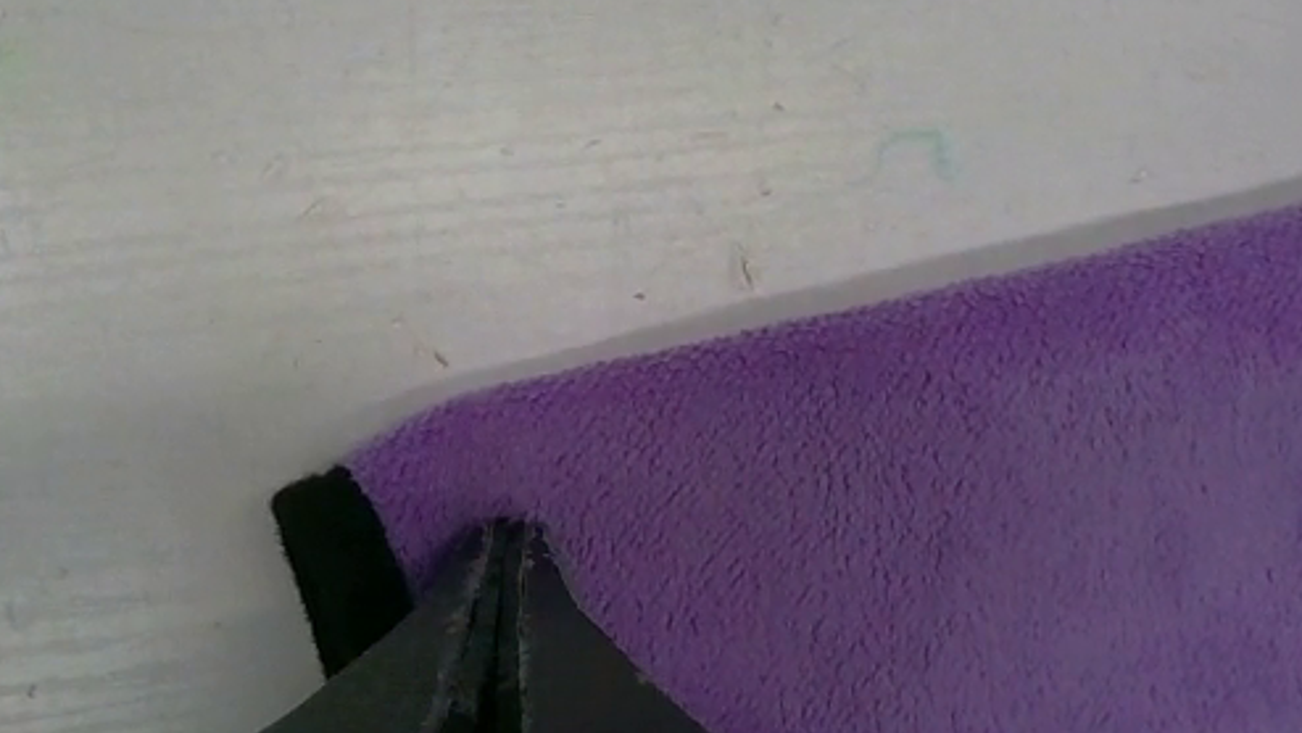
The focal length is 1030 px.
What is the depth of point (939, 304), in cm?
16.7
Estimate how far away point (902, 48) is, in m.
0.170
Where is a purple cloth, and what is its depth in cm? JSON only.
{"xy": [1066, 515], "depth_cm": 16.9}
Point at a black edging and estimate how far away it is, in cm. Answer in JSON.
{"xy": [351, 584], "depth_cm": 14.3}
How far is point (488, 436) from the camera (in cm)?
15.1
